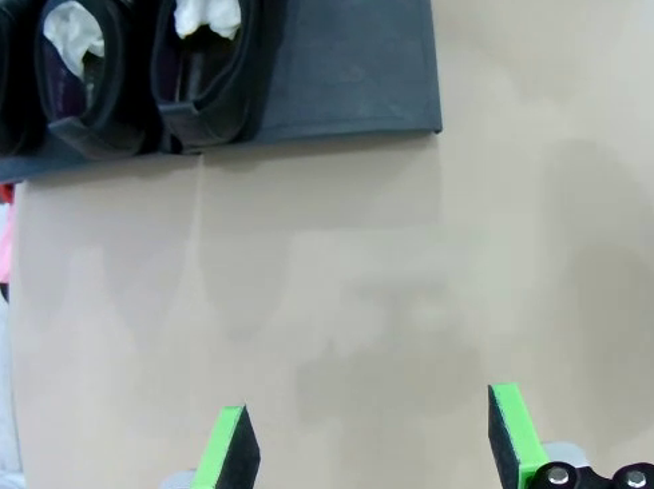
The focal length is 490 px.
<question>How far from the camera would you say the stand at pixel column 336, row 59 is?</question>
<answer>approximately 0.374 meters</answer>
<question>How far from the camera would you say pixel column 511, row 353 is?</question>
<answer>approximately 0.394 meters</answer>
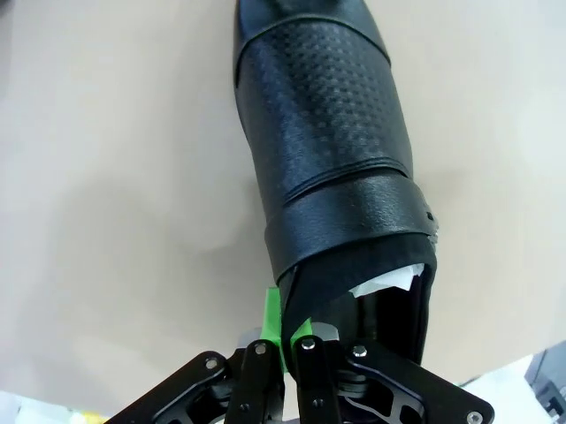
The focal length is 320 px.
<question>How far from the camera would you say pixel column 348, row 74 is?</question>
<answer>approximately 0.120 meters</answer>
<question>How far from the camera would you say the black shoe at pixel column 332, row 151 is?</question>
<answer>approximately 0.113 meters</answer>
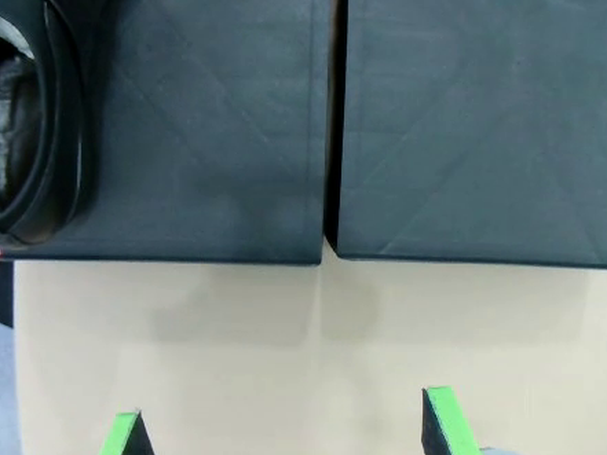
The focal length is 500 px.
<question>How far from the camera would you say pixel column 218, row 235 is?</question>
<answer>approximately 0.293 meters</answer>
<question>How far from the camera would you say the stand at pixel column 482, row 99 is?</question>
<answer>approximately 0.284 meters</answer>
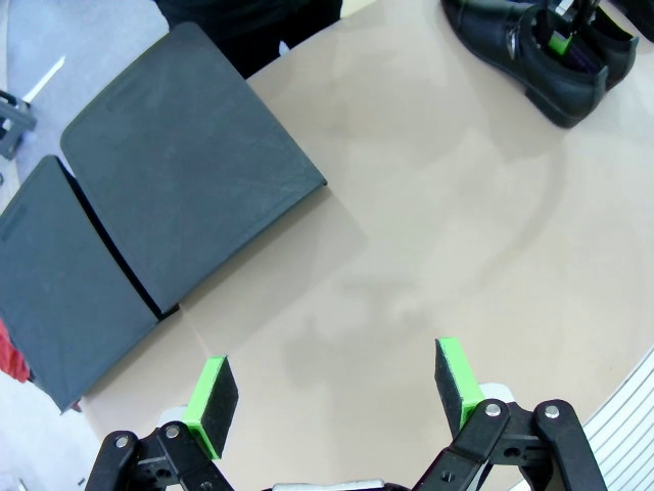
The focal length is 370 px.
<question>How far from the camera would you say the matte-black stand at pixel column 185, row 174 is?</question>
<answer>approximately 0.347 meters</answer>
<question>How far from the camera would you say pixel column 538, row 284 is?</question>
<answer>approximately 0.362 meters</answer>
